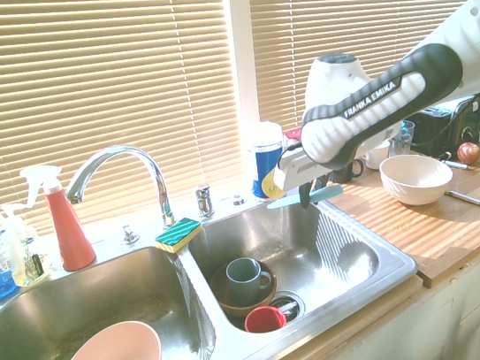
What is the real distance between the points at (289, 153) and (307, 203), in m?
0.168
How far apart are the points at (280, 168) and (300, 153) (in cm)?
4.8
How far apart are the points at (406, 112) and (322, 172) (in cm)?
32.0
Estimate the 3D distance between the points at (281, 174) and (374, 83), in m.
0.283
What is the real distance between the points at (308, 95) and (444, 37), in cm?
26.7
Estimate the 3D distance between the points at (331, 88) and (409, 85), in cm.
18.8
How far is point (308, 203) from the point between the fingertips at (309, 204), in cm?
2.7
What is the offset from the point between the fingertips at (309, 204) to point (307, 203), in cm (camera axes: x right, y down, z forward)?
-0.8, -0.7, -2.8
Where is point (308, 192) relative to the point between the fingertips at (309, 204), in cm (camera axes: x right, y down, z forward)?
-0.8, -3.5, -5.3
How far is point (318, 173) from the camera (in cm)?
71.6
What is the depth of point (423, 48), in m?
0.401
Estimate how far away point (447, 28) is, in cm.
39.4
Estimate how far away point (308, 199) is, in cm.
75.7
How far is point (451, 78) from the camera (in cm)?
38.0
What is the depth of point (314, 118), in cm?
51.1
